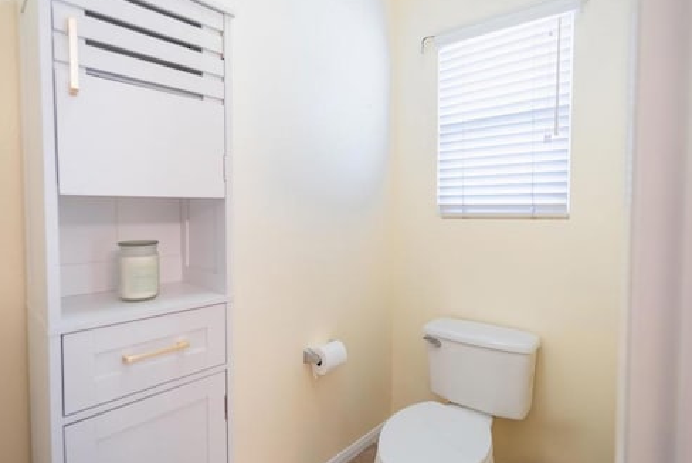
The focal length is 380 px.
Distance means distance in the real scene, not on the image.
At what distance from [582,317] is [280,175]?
1344 mm

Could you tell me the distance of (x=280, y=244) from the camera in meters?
1.53

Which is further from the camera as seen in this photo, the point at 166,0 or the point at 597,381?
the point at 597,381

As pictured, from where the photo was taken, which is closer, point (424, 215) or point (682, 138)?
point (682, 138)

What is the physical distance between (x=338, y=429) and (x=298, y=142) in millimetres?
1367

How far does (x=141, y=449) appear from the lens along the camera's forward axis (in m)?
0.99

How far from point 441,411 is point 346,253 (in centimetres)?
78

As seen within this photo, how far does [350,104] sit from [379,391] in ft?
4.98

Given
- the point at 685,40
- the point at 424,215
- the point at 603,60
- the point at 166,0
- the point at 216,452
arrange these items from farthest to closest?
the point at 424,215, the point at 603,60, the point at 216,452, the point at 166,0, the point at 685,40

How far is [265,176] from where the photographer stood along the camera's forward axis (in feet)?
4.79

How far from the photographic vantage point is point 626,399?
0.36 m

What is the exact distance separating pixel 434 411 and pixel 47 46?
1.69 meters

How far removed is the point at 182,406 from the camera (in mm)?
1059

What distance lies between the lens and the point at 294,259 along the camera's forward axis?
159cm

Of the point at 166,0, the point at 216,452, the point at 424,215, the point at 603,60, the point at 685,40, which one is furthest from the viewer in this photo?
the point at 424,215

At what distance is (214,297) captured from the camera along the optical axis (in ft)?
3.66

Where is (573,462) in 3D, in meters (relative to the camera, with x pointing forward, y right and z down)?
(1.61, 0.94, 0.95)

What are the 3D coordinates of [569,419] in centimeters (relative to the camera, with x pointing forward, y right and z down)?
(161, 93, 78)

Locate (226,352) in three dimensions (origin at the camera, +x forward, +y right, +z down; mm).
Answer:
(1152, -367, 369)

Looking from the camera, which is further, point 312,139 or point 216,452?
point 312,139

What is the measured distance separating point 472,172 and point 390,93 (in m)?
0.64

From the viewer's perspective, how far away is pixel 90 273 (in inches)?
43.9

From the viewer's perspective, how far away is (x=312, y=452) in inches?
67.8
